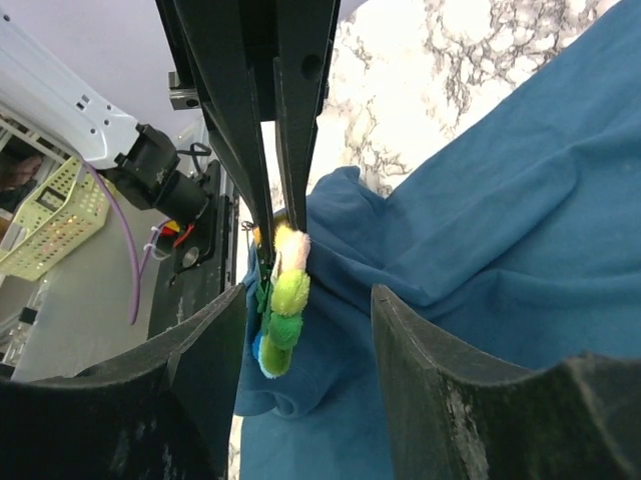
sideways move to the cloth at pixel (x=508, y=240):
right by 13 cm
fingertips to the cloth at pixel (x=508, y=240) along approach axis:
9 cm
